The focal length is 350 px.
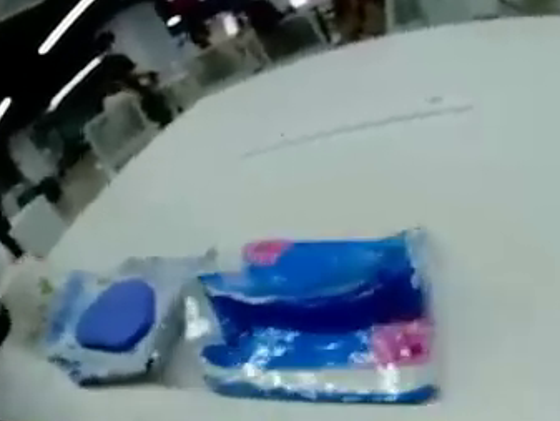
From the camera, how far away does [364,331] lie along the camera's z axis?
6.23 inches

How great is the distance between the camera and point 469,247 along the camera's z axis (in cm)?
17.8

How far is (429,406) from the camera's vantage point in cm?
11.8

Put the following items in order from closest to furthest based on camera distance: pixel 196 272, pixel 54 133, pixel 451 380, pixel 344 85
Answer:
1. pixel 451 380
2. pixel 196 272
3. pixel 344 85
4. pixel 54 133

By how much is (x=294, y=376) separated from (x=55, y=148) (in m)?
4.785

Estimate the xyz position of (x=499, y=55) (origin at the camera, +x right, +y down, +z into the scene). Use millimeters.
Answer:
(318, -252, 423)

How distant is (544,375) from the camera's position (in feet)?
0.336

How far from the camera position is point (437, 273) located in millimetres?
173

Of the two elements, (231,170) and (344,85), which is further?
(344,85)

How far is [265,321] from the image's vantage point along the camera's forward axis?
0.596 ft

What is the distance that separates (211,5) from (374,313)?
364.4 cm

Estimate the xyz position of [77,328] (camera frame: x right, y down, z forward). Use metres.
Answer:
(-0.197, 0.102, 0.283)

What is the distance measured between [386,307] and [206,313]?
0.334 feet

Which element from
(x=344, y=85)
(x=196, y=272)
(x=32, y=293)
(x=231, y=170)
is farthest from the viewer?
(x=344, y=85)

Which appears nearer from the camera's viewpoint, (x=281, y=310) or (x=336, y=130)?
(x=281, y=310)

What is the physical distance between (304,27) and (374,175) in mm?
2317

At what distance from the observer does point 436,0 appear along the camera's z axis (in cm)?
227.9

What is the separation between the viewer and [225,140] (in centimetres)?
56.1

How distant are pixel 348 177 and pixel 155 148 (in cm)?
64.0

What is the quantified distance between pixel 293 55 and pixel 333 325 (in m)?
2.493

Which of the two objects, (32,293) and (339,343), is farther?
(32,293)

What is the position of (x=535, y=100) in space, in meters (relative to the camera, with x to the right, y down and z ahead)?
(0.253, -0.126, 0.279)

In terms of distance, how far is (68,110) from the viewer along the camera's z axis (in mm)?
3725
